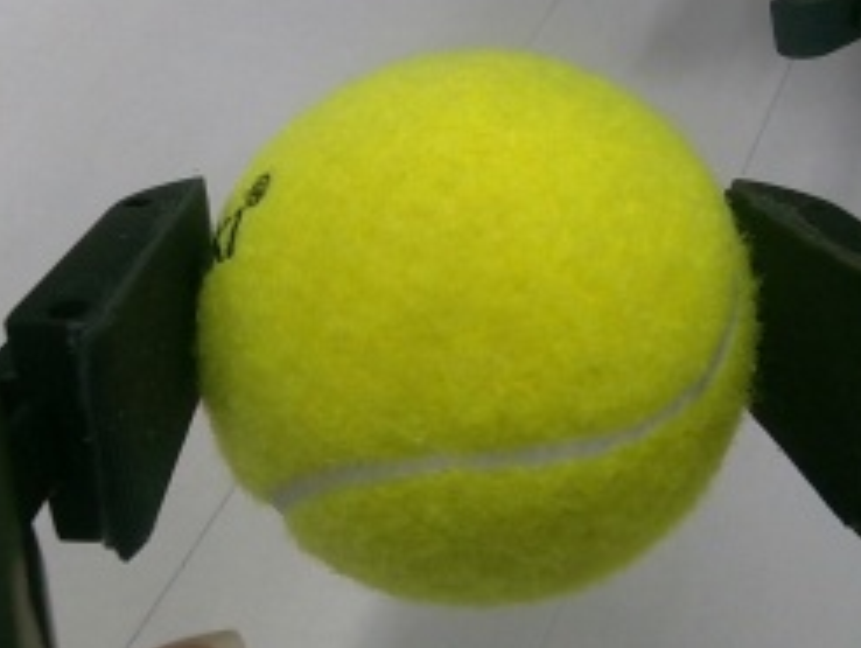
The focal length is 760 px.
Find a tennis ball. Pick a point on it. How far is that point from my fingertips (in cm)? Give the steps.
Where the fingertips would meet: at (450, 265), depth ≈ 10.8 cm
Tennis ball: at (481, 324), depth ≈ 8.0 cm
Ahead = object depth - fingertip depth = 8.0 - 10.8 = -2.8 cm
Right of the fingertips ≈ 0.2 cm
Down from the fingertips ≈ 0.7 cm
Straight-line distance = sqrt(ahead^2 + right^2 + down^2) = sqrt((-2.8)^2 + 0.2^2 + 0.7^2) = 2.9 cm
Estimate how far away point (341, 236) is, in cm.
8.5
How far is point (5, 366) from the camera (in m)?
0.080
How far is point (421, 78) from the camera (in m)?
0.092
